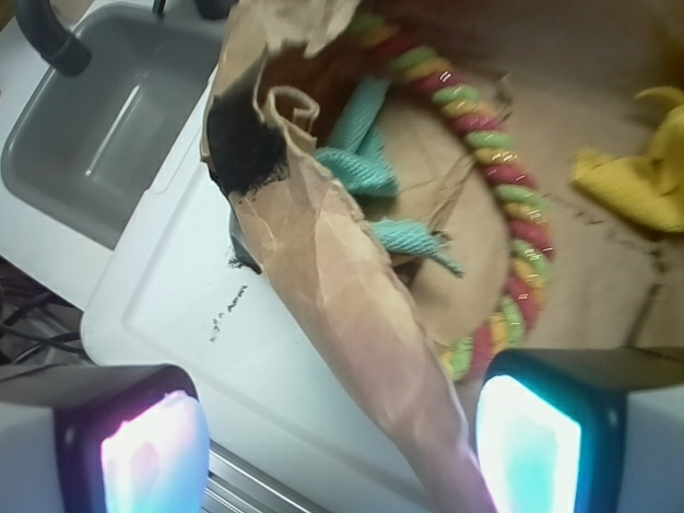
**Is the camera more than 5 centimetres away from the point at (404, 318)? Answer in JSON.**
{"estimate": true}

**Guess how far the point at (180, 170) is from the lens. (in cm) Answer in JSON.**
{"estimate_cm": 21.8}

**Checking: how far is the point at (558, 33) from the point at (404, 318) (cm)? Answer in JSON.**
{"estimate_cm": 21.3}

